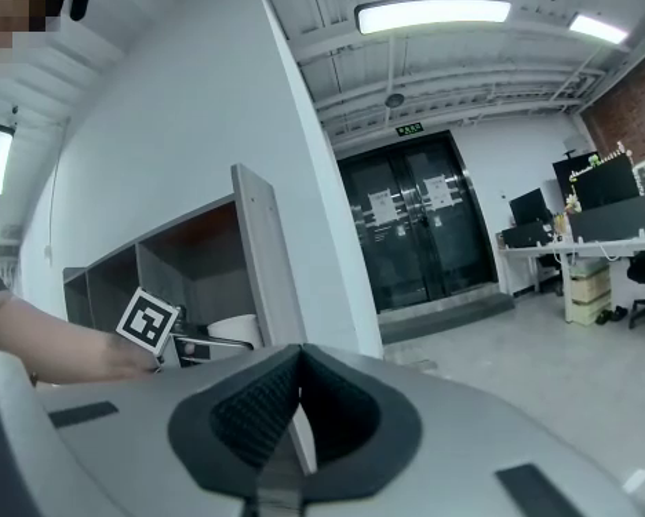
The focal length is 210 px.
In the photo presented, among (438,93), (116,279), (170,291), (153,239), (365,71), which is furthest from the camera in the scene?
(438,93)

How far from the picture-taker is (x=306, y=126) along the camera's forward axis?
1.415 feet

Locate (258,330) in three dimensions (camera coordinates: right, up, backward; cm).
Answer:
(-8.7, -10.1, -27.4)

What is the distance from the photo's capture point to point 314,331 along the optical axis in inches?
15.70

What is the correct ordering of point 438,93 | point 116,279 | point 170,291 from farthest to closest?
point 438,93
point 116,279
point 170,291

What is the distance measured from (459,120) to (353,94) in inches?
79.76

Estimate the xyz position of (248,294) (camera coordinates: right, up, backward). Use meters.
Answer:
(-0.148, -0.074, -0.402)

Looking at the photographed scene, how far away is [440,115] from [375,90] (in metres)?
1.352

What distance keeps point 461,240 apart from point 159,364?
10.595 feet

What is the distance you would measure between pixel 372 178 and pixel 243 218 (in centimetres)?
292.1

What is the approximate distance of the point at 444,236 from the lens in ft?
8.741

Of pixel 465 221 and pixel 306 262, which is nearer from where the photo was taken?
pixel 306 262

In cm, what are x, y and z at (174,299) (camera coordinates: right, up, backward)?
(-30.9, -9.3, -37.3)

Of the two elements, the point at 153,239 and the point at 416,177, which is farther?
the point at 416,177

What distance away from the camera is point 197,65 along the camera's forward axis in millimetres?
470

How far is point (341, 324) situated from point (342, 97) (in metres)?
2.253

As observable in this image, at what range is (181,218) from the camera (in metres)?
0.293

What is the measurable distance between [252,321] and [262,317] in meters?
0.024

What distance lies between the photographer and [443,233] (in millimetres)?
2668

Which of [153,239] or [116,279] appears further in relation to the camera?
[116,279]

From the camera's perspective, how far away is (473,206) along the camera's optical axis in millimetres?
2585

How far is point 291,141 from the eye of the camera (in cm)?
40.4

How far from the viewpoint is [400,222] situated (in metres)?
2.775
